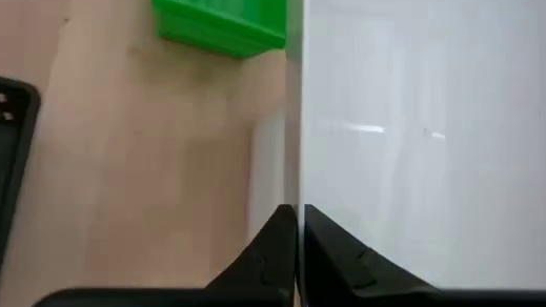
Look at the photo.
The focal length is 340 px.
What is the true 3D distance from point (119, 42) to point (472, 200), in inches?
10.3 inches
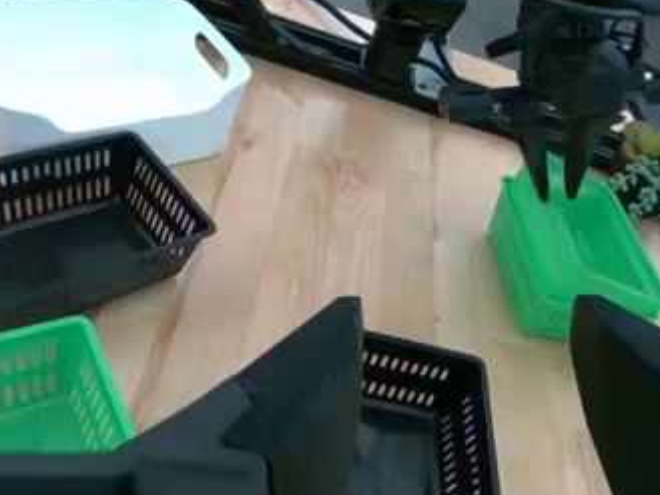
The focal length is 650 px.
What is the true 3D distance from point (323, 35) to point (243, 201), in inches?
11.2 inches
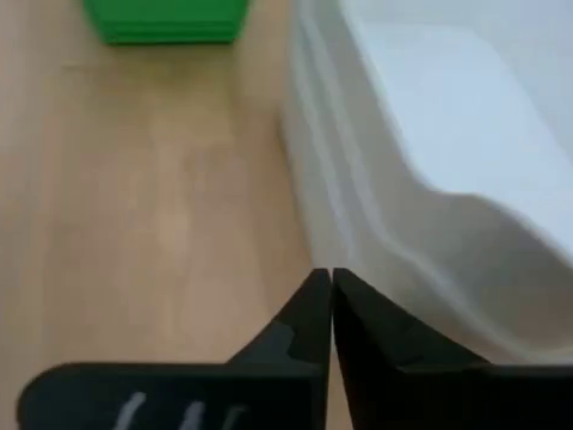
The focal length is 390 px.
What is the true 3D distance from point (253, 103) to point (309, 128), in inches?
2.7 inches
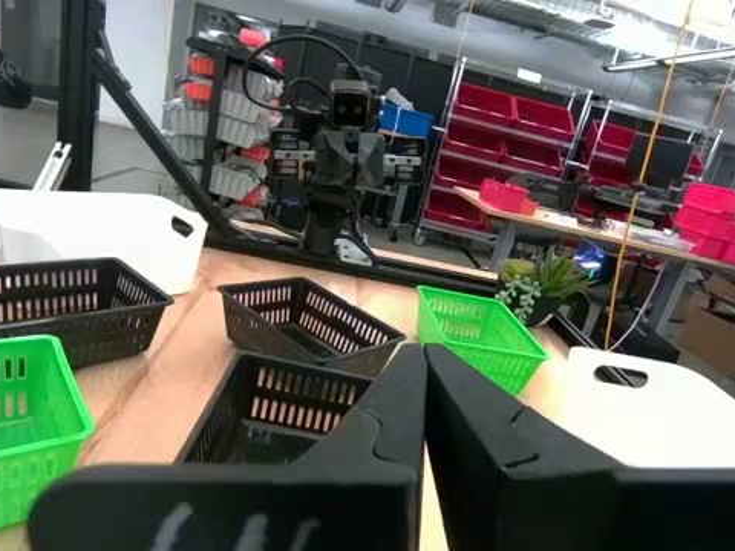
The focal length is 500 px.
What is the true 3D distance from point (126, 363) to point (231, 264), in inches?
11.4 inches
